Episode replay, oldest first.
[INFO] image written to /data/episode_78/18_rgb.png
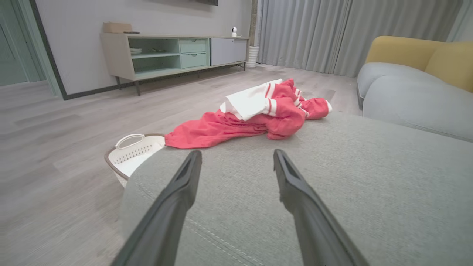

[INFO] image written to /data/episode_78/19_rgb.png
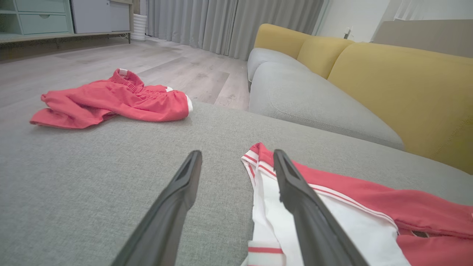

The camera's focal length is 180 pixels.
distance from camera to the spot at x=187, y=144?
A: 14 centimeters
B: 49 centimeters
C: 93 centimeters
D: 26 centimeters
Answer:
D
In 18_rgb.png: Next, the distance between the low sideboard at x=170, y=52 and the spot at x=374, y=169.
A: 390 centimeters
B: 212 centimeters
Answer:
B
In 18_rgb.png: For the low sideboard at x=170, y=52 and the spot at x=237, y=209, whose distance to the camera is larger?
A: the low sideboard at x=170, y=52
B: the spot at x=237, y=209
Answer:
A
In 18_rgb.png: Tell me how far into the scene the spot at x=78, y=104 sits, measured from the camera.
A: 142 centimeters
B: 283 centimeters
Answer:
A
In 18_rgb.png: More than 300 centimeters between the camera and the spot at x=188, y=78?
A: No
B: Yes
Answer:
A
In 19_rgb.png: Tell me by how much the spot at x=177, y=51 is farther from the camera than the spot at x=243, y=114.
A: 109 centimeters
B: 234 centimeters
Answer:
B
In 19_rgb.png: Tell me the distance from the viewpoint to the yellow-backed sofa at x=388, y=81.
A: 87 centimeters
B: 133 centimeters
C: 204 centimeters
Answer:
A
